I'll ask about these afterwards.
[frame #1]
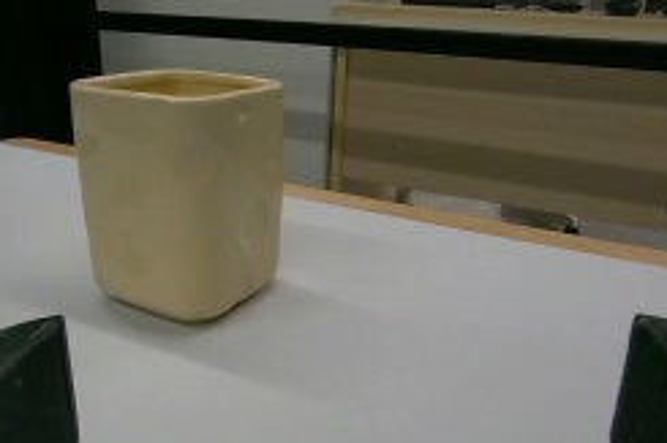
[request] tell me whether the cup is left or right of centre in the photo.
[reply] Left
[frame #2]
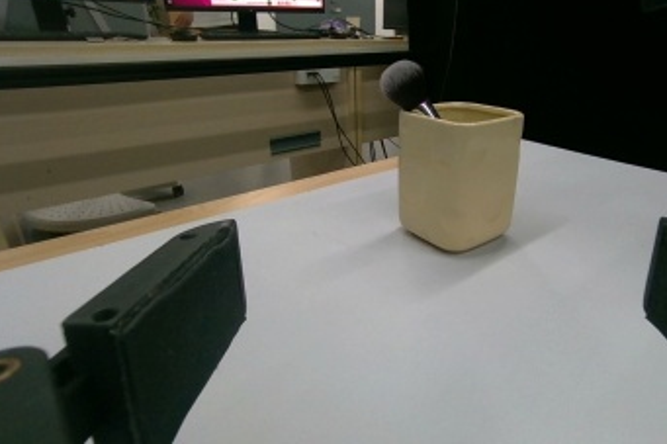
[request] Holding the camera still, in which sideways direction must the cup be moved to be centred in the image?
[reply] Left
